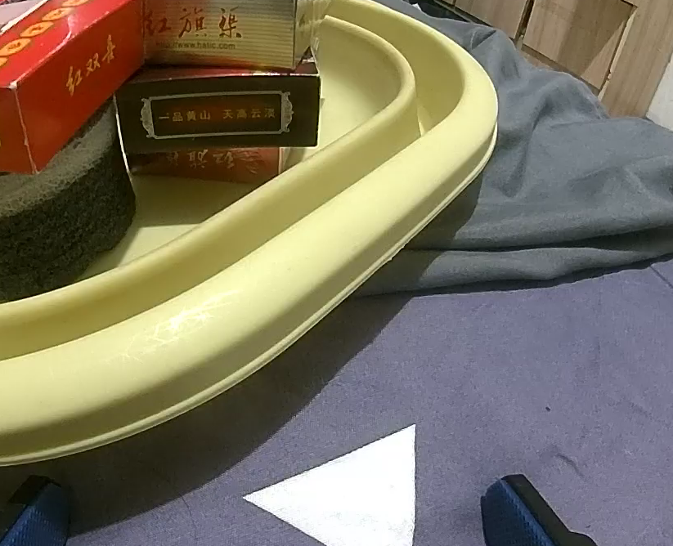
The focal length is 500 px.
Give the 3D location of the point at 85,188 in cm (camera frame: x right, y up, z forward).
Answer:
(-6.4, 2.4, 11.9)

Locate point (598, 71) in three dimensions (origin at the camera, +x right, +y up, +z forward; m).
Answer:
(0.792, 0.621, 1.282)

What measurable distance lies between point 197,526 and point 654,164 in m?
0.210

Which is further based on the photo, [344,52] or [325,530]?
[344,52]

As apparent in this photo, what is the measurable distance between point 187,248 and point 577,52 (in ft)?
5.224

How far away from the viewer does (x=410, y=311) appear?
0.140 m

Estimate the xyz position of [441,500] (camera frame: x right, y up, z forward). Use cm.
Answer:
(2.5, -5.0, 10.4)

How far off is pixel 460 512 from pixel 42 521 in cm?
9.1

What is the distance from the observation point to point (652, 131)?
0.645 ft

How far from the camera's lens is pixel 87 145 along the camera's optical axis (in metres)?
0.113

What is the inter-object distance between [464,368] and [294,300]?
0.061m

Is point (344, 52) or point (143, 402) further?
point (344, 52)

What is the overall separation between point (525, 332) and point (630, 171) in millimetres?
90

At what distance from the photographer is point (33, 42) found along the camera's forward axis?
3.57 inches

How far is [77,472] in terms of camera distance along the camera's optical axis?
0.318 ft

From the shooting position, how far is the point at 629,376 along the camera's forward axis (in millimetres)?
132

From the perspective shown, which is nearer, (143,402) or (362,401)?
(143,402)

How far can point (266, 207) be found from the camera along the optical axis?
0.351 feet

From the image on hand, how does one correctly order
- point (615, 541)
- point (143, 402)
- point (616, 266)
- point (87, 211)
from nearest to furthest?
1. point (143, 402)
2. point (615, 541)
3. point (87, 211)
4. point (616, 266)

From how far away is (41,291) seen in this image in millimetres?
127

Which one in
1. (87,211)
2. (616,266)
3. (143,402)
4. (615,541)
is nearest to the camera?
(143,402)

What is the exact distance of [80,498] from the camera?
0.093 metres

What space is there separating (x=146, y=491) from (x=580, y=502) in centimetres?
10.4
